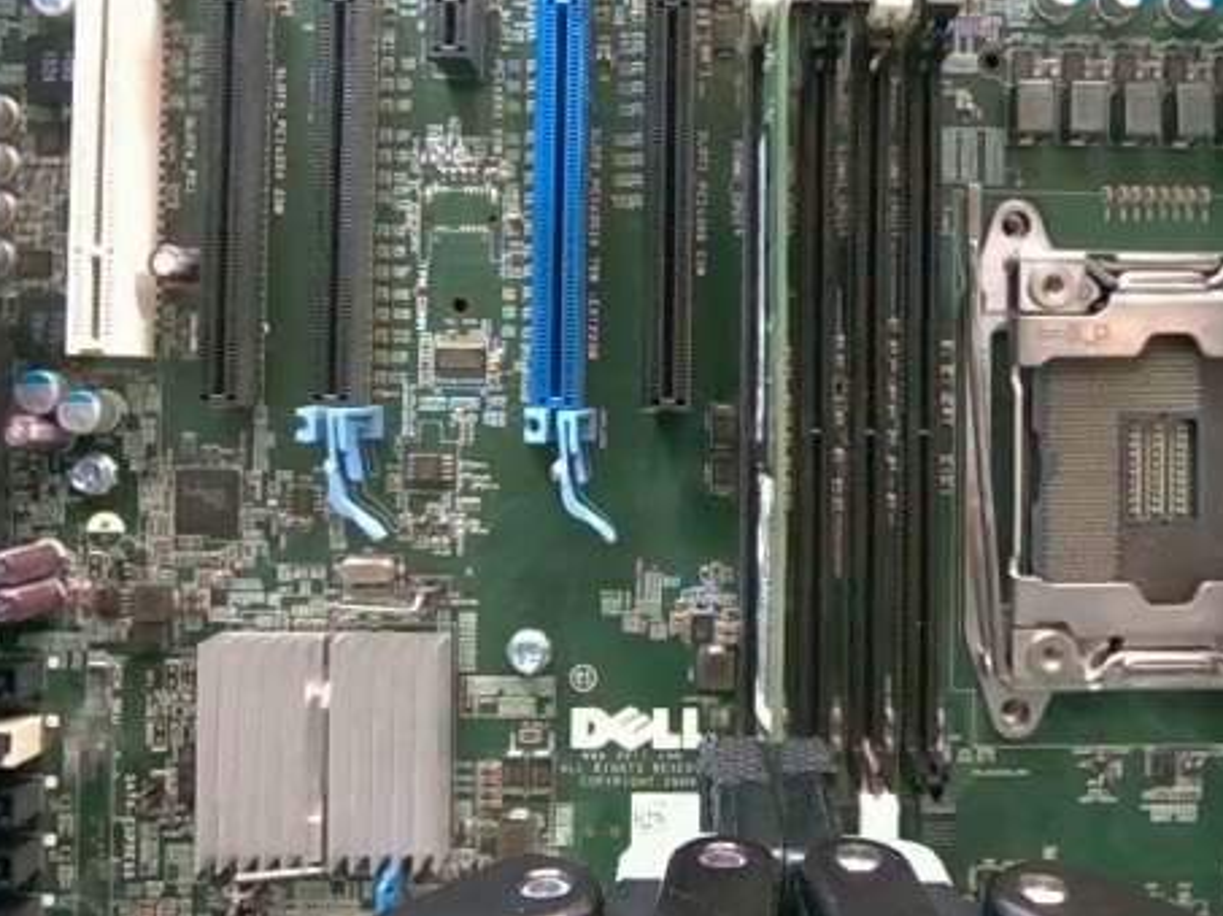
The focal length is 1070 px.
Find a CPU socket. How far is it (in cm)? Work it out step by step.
Position in the image: (1164, 485)
Edges: (1167, 256), (1171, 691)
Size in pixels = sqrt((1171 - 1167)^2 + (691 - 256)^2) = 435 px
Actual size ≈ 8.3 cm
Distance from the camera = focal length * actual size / size in pixels = 1070 * 8.3 / 435 = 20.4 cm
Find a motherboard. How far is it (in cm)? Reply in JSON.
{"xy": [859, 239], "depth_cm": 20.4}
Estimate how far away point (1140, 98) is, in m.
0.203
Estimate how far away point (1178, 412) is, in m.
0.205
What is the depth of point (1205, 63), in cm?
20.9
